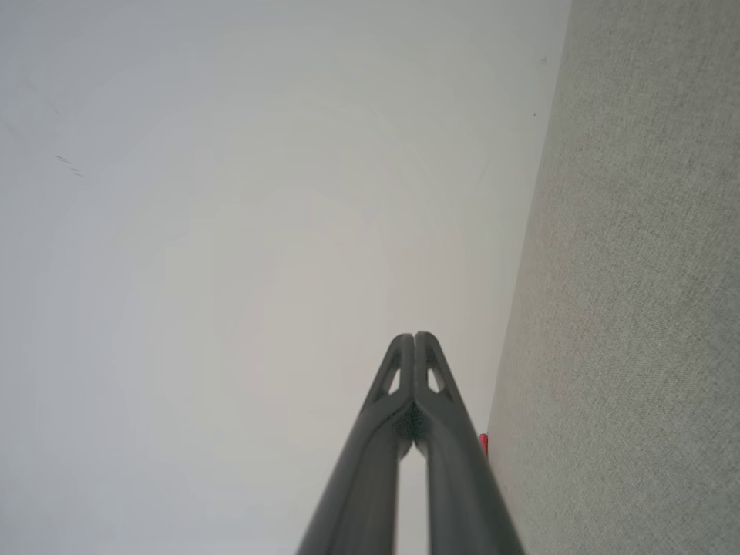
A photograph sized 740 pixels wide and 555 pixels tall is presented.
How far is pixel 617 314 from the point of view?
7.71 inches

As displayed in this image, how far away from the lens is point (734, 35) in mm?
123

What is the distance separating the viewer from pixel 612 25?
8.29 inches

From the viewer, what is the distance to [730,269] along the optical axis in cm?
13.1

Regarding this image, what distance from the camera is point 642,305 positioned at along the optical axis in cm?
17.4

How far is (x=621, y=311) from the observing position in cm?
19.1

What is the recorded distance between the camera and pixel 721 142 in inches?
5.21
